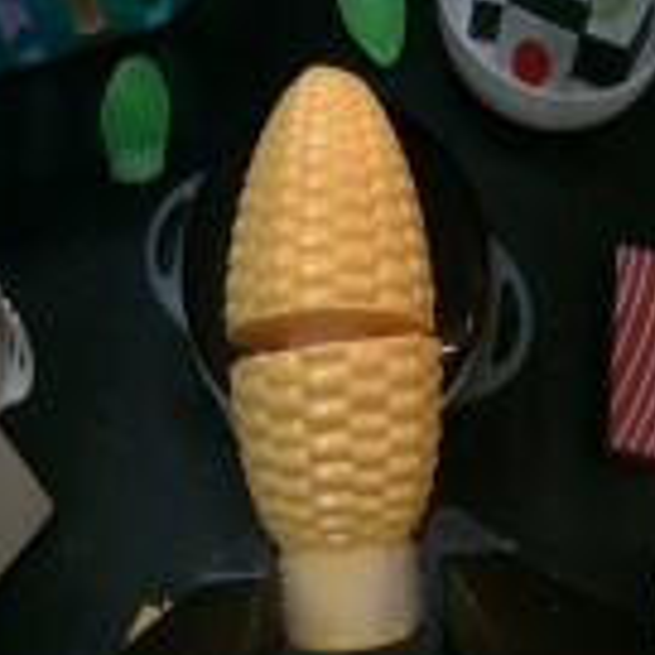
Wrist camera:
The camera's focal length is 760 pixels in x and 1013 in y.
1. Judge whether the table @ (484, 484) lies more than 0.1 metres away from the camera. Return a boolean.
true
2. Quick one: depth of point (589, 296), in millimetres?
346 millimetres
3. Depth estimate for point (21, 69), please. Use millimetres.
398 millimetres
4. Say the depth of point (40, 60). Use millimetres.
394 millimetres
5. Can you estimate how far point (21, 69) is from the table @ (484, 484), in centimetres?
28.1 centimetres
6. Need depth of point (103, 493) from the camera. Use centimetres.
31.3 centimetres
